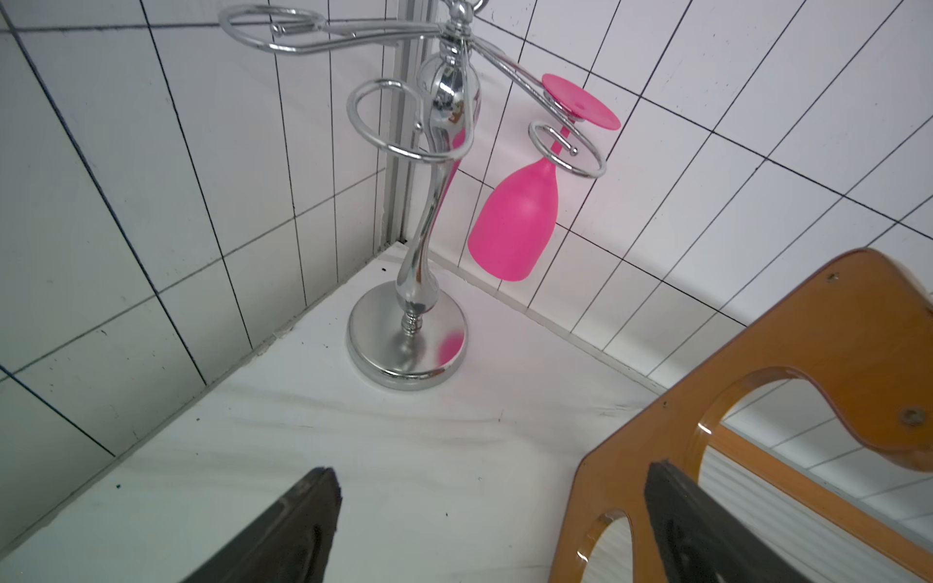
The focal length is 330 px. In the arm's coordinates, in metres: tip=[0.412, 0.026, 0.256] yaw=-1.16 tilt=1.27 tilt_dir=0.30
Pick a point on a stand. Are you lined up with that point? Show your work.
Stand: pixel (433, 152)
Where the gripper would land if lowered vertically: (380, 578)
Error right in the picture ≈ -0.031 m, after correcting for the viewing angle (in raw pixels, the point is right of the landing spot)
Error up in the picture ≈ 0.224 m
Picture right, in the arm's axes = (cos(yaw), sin(yaw)) = (cos(-1.16), sin(-1.16)) = (0.399, -0.917)
Picture up, in the arm's axes = (-sin(yaw), cos(yaw)) = (0.917, 0.399)
Move = error right × picture right + error up × picture up = -0.031 × (0.399, -0.917) + 0.224 × (0.917, 0.399) = (0.193, 0.118) m
New position = tip + move = (0.412, 0.026) + (0.193, 0.118) = (0.605, 0.144) m
Length of the move = √(0.193² + 0.118²) = 0.226 m
Lined up (within 0.02 m)? 0.226 ≥ 0.02, so no
